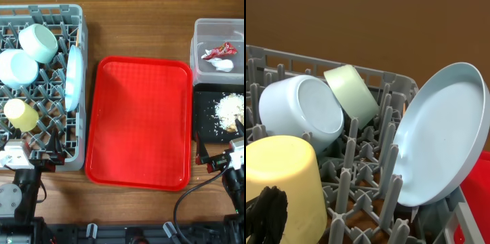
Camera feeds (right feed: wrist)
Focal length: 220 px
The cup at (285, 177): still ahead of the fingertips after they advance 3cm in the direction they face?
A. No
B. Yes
B. Yes
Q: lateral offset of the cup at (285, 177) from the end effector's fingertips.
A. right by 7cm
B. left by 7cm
B. left by 7cm
